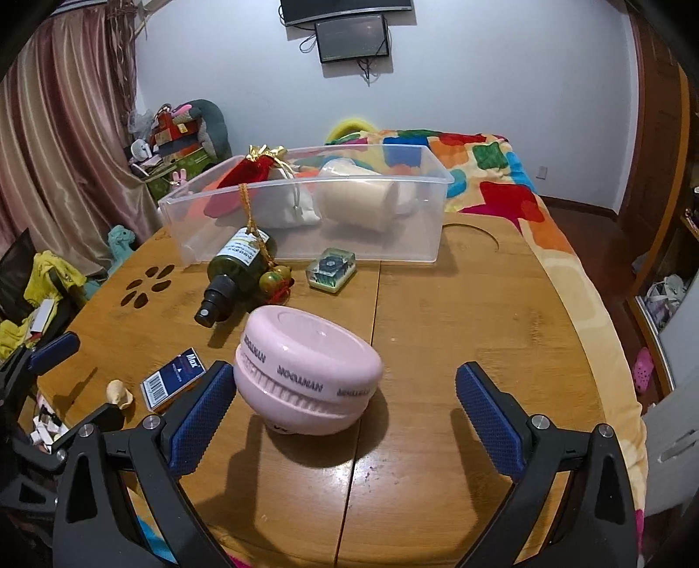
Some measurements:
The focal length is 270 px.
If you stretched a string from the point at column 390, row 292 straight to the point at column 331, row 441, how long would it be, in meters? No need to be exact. 0.11
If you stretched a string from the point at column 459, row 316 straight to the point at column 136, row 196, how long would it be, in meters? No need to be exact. 2.02
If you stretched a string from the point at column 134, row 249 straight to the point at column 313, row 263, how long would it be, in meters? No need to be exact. 1.98
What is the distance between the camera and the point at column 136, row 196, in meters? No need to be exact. 1.36
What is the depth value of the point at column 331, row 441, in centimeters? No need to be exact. 11
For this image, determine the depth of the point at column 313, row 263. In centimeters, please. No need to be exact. 21
